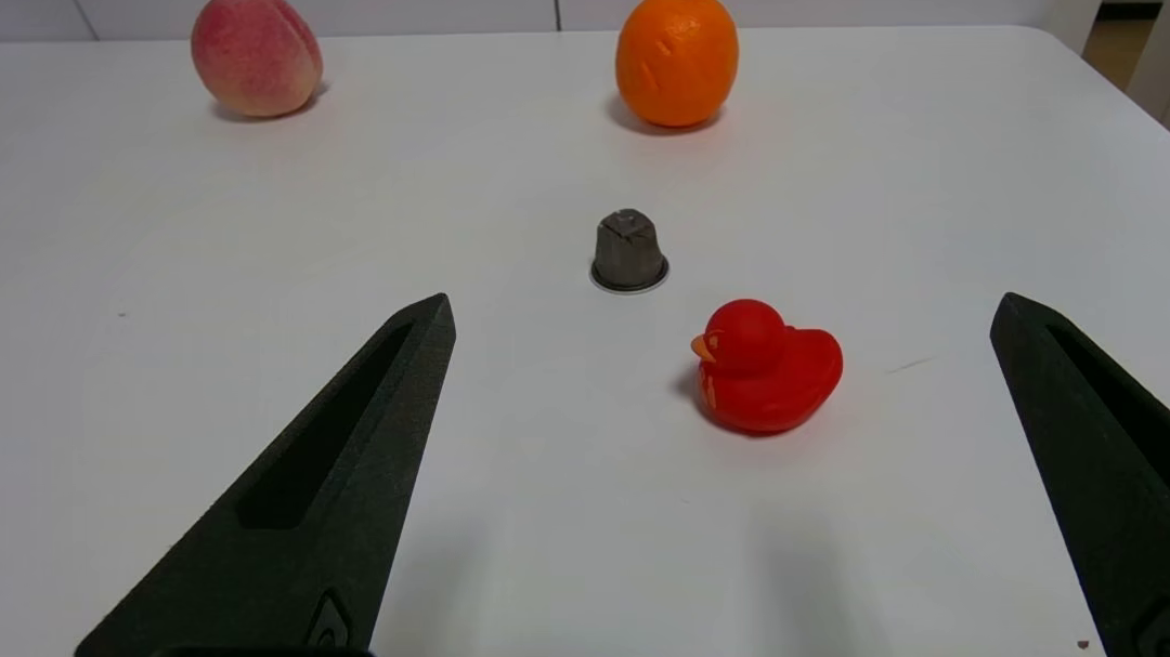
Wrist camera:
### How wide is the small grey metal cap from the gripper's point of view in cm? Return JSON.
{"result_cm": 3.2}

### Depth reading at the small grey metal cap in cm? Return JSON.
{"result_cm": 30.5}

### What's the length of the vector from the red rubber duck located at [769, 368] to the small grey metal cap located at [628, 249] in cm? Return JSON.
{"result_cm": 9.3}

